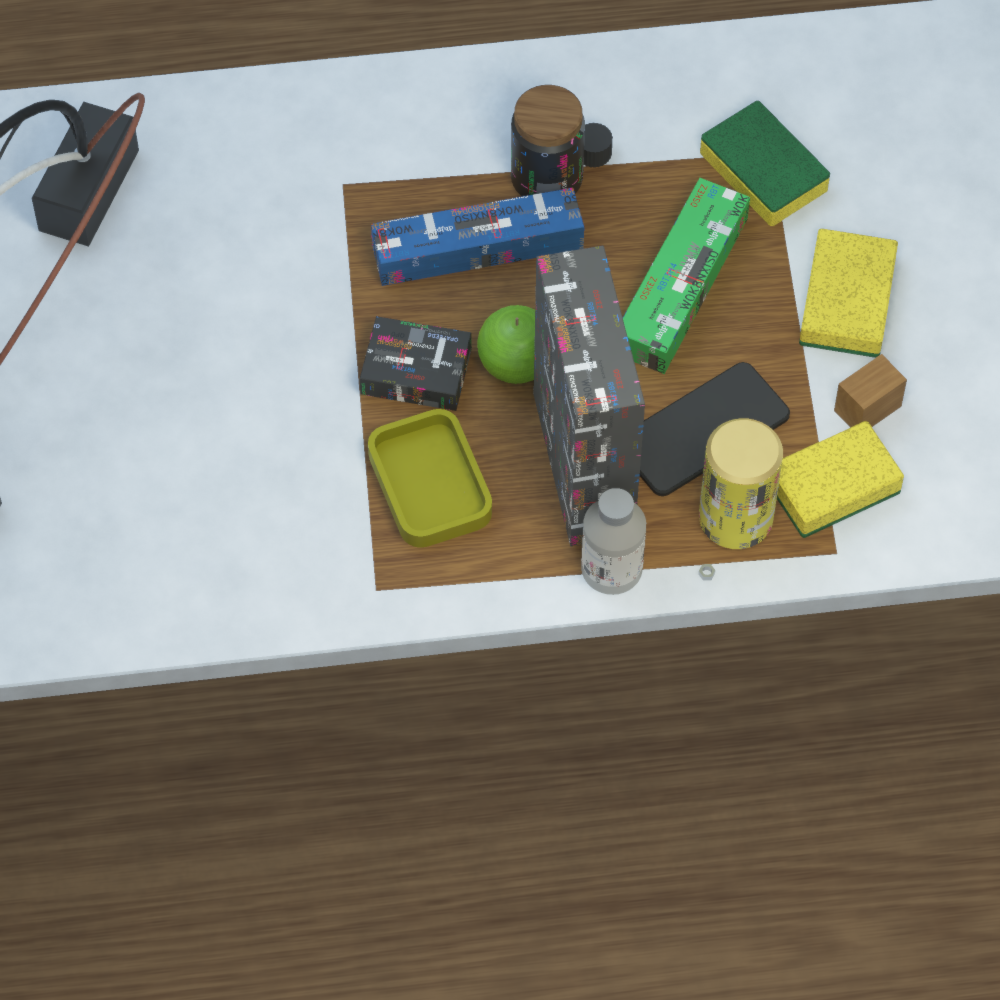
Tell me if the box seen at (683,273) is beyond 1.4m from the camera. Yes or no? yes
How long would a straight line from the can seen at (740,483) to the box seen at (683,273) be? Round it. Tell me briefly. roughly 0.3m
how far between point (724,218) and the jar seen at (547,141)
Round it. Tell me briefly. Roughly 0.2m in a straight line.
Point (56,266) is how far from point (637,318)? Round it. Tell me briefly. Looks like 0.5m.
Estimate how far from the lens point (860,303) is. Round it. Tell me briefly. Looks like 2.9m.
